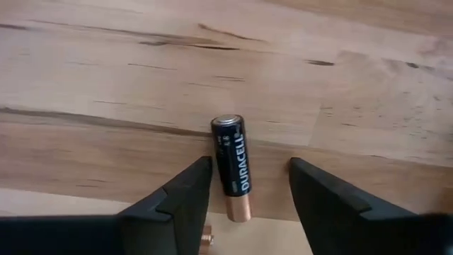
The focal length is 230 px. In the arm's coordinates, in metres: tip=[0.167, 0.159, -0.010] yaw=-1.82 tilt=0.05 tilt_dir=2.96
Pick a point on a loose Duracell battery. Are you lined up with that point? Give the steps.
Loose Duracell battery: at (233, 168)
Spot straight below the gripper: (253, 167)
Error right in the picture ≈ -0.010 m
Error up in the picture ≈ 0.006 m
Picture right, in the arm's axes = (cos(yaw), sin(yaw)) = (cos(-1.82), sin(-1.82)) = (-0.247, -0.969)
Picture up, in the arm's axes = (-sin(yaw), cos(yaw)) = (0.969, -0.247)
Move = error right · picture right + error up · picture up = -0.010 · (-0.247, -0.969) + 0.006 · (0.969, -0.247) = (0.008, 0.008) m
Target = tip + move = (0.167, 0.159) + (0.008, 0.008) = (0.175, 0.167) m
Distance to move = √(0.008² + 0.008²) = 0.011 m
Lined up (within 0.02 m)? 0.011 < 0.02, so yes
